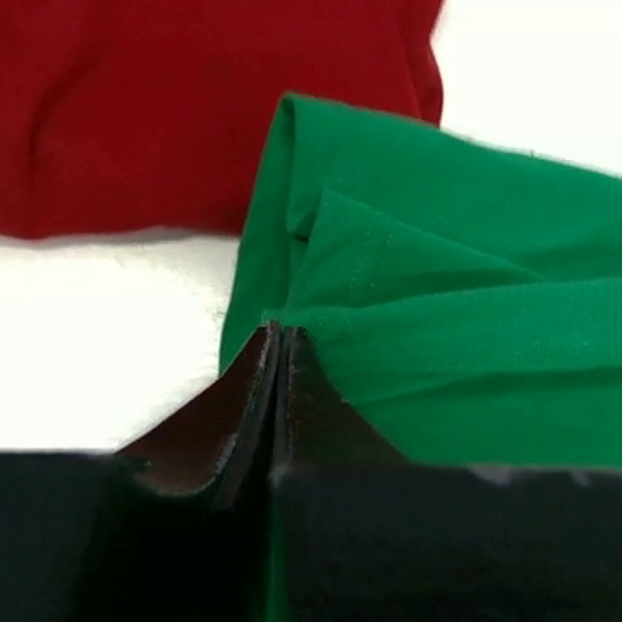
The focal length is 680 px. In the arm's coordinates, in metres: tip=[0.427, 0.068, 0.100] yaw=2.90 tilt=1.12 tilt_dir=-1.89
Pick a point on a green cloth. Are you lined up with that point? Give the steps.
Green cloth: pixel (511, 308)
Spot straight below the gripper: (258, 363)
Error right in the image ≈ 0.077 m
Error up in the image ≈ 0.018 m
Image right, in the arm's axes = (cos(yaw), sin(yaw)) = (cos(2.90), sin(2.90)) = (-0.971, 0.239)
Image up, in the arm's axes = (-sin(yaw), cos(yaw)) = (-0.239, -0.971)
Move = error right * image right + error up * image up = 0.077 * (-0.971, 0.239) + 0.018 * (-0.239, -0.971) = (-0.079, 0.001) m
Goal = tip + move = (0.427, 0.068) + (-0.079, 0.001) = (0.348, 0.069) m
Distance to move = sqrt((-0.079)^2 + 0.001^2) = 0.079 m
Lined up (within 0.02 m)? 0.079 >= 0.02, so no
